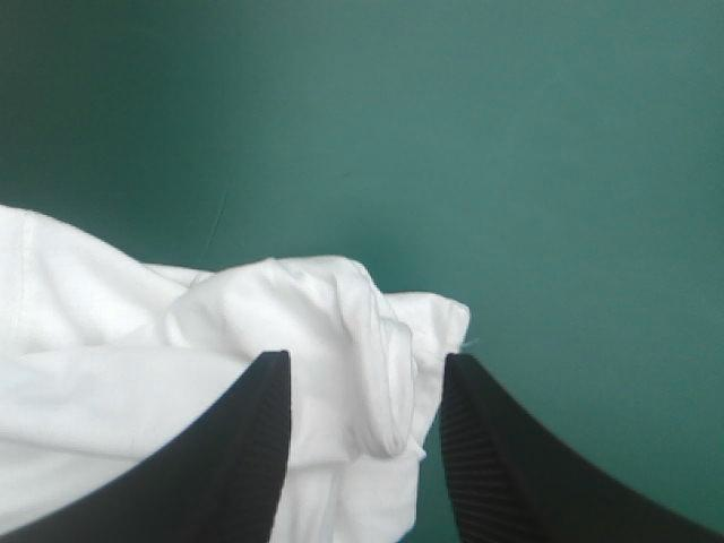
Check whether the fabric @ <360, 342> sits less than 0.03 meters away from the jaw tips. Answer yes or no.
no
